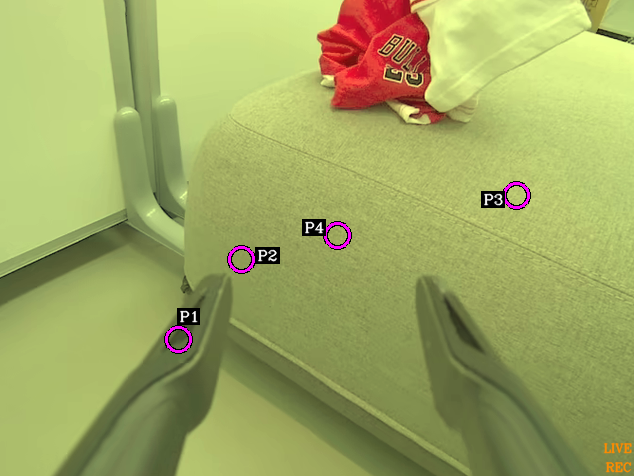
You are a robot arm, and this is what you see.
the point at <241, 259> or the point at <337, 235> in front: The point at <337, 235>.
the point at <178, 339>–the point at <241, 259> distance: 38.2 cm.
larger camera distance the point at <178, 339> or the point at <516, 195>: The point at <516, 195>.
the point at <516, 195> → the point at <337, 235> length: 14.4 cm.
